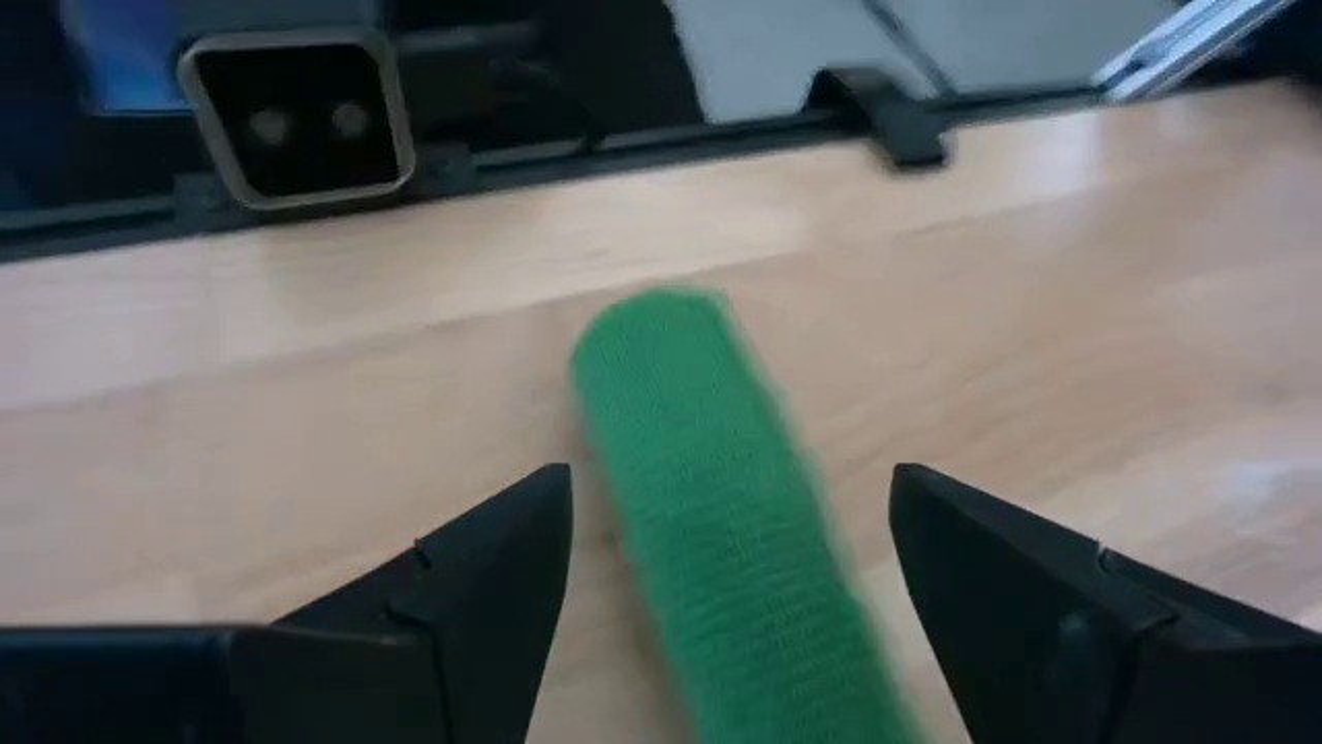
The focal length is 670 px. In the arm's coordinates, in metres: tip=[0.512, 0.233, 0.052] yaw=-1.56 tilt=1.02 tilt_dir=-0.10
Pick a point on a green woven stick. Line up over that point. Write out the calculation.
Green woven stick: pixel (759, 616)
Where the gripper would land: (705, 530)
Offset right in the picture ≈ 0.010 m
Offset up in the picture ≈ -0.014 m
Picture right, in the arm's axes = (cos(yaw), sin(yaw)) = (cos(-1.56), sin(-1.56)) = (0.011, -1.000)
Picture up, in the arm's axes = (-sin(yaw), cos(yaw)) = (1.000, 0.011)
Move = offset right × picture right + offset up × picture up = 0.010 × (0.011, -1.000) + (-0.014) × (1.000, 0.011) = (-0.014, -0.010) m
New position = tip + move = (0.512, 0.233) + (-0.014, -0.010) = (0.498, 0.223) m
Length of the move = √((-0.014)² + (-0.010)²) = 0.017 m
Already lined up (within 0.02 m)? 0.017 < 0.02, so yes
